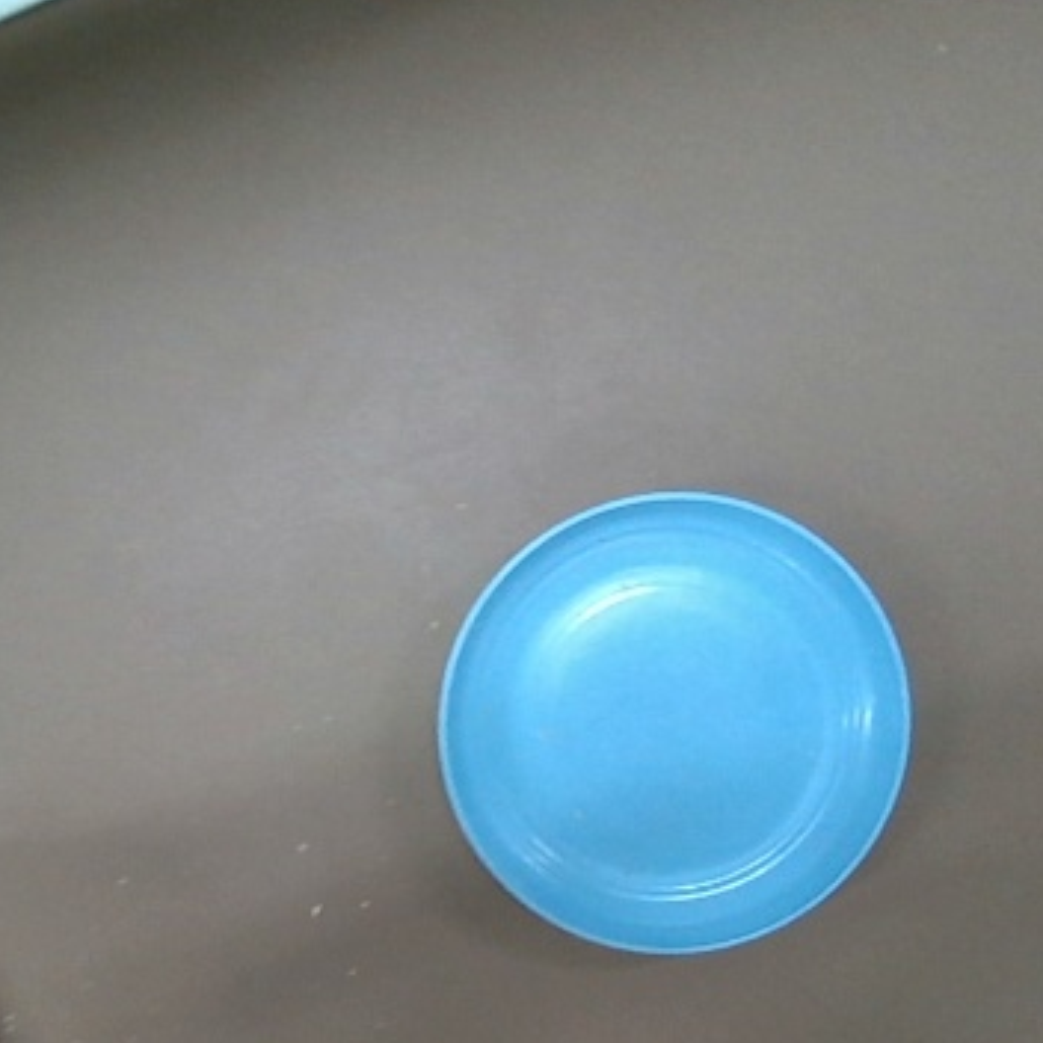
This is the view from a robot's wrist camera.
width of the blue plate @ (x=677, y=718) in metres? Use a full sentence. Width-wise, the blue plate @ (x=677, y=718) comes in at 0.20 m.
